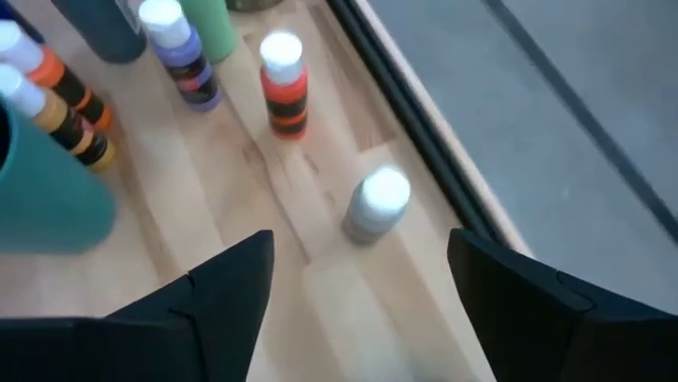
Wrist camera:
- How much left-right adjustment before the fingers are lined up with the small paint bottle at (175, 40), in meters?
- Something like 0.121 meters left.
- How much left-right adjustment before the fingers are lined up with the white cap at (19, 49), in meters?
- Something like 0.206 meters left.
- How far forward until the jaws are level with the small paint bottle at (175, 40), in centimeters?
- The small paint bottle at (175, 40) is 15.7 centimeters ahead.
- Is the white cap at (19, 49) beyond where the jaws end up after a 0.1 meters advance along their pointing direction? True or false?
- True.
